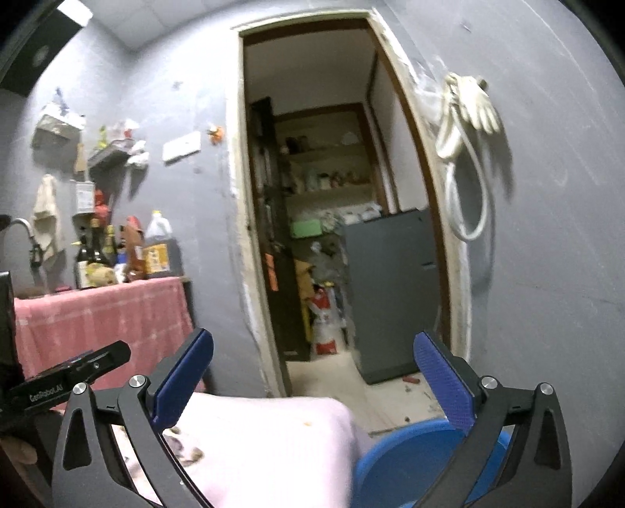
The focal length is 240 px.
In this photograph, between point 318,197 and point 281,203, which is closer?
point 281,203

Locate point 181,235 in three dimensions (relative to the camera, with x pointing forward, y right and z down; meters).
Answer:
(0.780, -0.469, -0.093)

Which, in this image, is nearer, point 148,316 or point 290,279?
point 148,316

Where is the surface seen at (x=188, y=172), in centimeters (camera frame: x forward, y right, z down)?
(77.1, -45.2, -32.7)

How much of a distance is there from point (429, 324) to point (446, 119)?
0.945 metres

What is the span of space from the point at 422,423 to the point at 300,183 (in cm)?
198.2

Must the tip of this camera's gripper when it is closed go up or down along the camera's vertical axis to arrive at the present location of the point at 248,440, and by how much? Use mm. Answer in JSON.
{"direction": "down", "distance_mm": 217}

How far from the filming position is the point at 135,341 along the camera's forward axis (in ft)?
1.485

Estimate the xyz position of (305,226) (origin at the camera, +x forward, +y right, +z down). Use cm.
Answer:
(187.8, -3.7, -27.2)

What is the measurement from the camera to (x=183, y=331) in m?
0.667

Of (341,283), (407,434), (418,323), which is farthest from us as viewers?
(341,283)

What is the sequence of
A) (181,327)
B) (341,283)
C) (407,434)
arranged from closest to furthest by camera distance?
(407,434), (181,327), (341,283)

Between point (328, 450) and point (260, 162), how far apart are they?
67.17 inches

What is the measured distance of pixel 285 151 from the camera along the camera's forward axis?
2014 millimetres

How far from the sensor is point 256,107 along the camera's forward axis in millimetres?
1594

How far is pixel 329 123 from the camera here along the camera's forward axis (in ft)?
6.522

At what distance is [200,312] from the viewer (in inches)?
30.82

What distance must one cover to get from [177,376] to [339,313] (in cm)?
167.7

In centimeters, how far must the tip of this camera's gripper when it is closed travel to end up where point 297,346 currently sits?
159.0

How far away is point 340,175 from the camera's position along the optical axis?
78.99 inches

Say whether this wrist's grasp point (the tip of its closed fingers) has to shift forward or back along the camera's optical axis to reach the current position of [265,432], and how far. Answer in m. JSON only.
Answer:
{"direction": "forward", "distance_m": 0.151}

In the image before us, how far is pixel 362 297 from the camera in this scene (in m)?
1.101

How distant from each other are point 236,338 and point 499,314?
3.051ft

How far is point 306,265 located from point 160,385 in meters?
1.637

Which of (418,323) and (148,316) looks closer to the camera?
(148,316)

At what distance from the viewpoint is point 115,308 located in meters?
0.410

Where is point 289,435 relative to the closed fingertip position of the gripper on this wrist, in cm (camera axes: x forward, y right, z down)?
(14.0, -3.0, 20.6)
